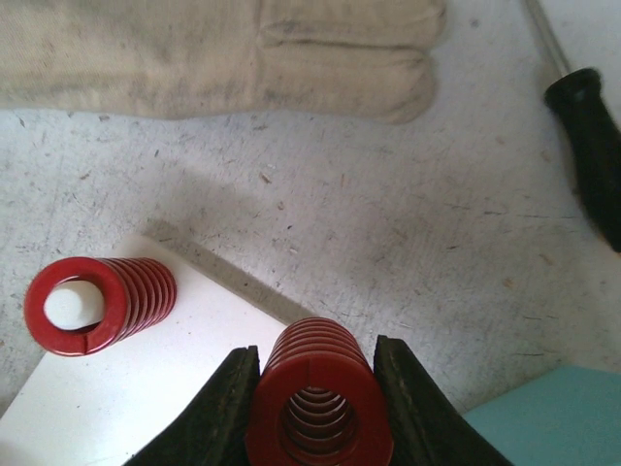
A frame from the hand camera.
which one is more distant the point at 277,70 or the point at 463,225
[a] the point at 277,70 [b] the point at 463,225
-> [b]
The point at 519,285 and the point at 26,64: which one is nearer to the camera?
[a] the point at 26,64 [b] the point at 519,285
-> [a]
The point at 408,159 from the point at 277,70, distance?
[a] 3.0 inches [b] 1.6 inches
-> [a]
